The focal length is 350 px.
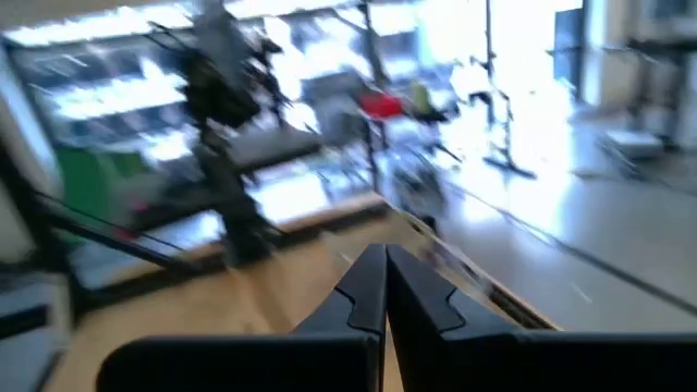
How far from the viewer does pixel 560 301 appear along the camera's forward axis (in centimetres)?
174.1

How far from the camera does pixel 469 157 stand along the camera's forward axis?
12.602ft

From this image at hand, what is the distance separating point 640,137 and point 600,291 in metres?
2.035

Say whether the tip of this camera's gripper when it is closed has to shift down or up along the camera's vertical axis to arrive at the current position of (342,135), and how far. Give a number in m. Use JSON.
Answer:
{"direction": "up", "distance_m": 0.551}

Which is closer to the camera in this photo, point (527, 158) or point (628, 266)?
point (628, 266)

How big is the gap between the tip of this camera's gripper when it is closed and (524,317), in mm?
519

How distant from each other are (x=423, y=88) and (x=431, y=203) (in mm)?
849

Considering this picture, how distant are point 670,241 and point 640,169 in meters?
1.100

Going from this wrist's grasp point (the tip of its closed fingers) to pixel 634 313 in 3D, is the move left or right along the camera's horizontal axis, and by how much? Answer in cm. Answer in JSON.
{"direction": "right", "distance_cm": 126.8}

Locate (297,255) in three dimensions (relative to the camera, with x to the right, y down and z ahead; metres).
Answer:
(-0.136, 0.141, 0.837)

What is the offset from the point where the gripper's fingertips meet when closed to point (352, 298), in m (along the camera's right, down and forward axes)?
(-0.011, 0.002, -0.039)

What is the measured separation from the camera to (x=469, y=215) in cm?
267.7

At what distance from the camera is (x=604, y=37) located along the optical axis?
3656mm

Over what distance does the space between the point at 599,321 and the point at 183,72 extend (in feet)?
6.194

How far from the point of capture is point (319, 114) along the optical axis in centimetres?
316.2

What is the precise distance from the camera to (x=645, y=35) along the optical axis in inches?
109.16

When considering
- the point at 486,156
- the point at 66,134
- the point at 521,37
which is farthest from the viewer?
the point at 521,37

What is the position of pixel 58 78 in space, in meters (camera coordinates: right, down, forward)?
(-2.516, -0.990, 2.956)

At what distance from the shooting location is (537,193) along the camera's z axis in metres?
2.833

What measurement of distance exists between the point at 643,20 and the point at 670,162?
1.156 meters

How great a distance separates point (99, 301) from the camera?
0.754 meters

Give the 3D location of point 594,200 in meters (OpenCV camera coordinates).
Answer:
(1.744, 0.036, 2.561)

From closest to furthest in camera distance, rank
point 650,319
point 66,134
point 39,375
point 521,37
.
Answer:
point 39,375 → point 650,319 → point 66,134 → point 521,37

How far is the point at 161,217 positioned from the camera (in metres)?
1.049

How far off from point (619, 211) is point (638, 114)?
1443 mm

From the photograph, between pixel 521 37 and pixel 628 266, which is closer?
pixel 628 266

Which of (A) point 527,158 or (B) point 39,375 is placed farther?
(A) point 527,158
